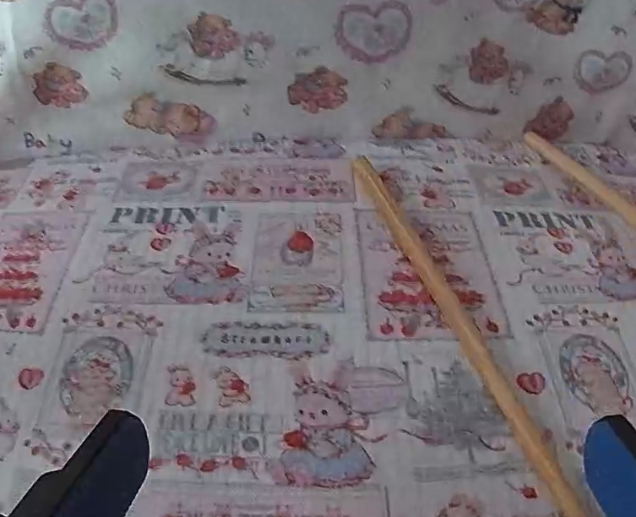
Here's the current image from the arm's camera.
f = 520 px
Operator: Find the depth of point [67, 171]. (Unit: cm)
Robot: Approximately 25.4cm
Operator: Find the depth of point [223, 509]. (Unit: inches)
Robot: Approximately 5.3in
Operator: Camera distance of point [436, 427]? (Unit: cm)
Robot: Approximately 15.3cm
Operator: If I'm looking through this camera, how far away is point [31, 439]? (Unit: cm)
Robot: Approximately 14.5cm
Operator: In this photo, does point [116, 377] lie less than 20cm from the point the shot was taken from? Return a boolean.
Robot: True
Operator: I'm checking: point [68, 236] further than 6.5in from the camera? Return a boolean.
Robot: True
